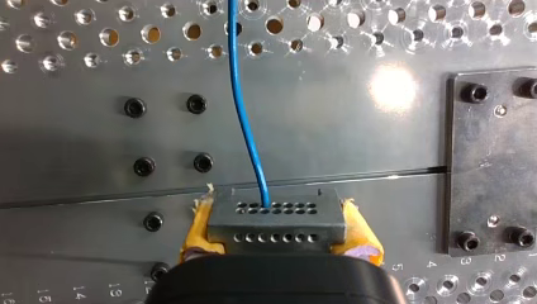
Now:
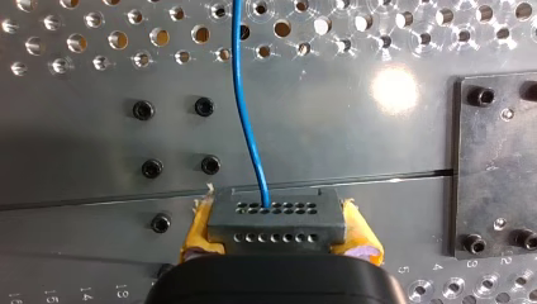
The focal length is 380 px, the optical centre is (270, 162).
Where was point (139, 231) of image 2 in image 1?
[132, 229]
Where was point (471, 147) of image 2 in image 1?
[465, 144]
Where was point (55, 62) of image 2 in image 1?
[45, 60]
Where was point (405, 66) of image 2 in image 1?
[398, 63]
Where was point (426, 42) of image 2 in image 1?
[419, 38]
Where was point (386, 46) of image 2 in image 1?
[379, 42]
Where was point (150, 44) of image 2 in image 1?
[141, 42]
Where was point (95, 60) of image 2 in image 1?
[86, 57]
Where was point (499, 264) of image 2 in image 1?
[493, 261]
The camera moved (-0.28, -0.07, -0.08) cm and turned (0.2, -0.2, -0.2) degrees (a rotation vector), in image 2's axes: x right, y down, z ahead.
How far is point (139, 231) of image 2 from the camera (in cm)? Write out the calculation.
Match in image 1: (132, 229)
Lens distortion: small
With the camera's turn undone = (132, 229) rotated by (-0.2, 0.2, 0.2) degrees = (133, 230)
Disparity in x = 133 − 139 = -6 px, too small to triangulate
Depth ≈ 20.9 cm
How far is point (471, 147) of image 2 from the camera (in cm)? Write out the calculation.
Match in image 1: (465, 144)
Lens distortion: small
With the camera's turn undone = (465, 144) rotated by (-0.2, 0.2, 0.2) degrees = (467, 146)
Disparity in x = 467 − 471 = -4 px, too small to triangulate
Depth ≈ 20.1 cm
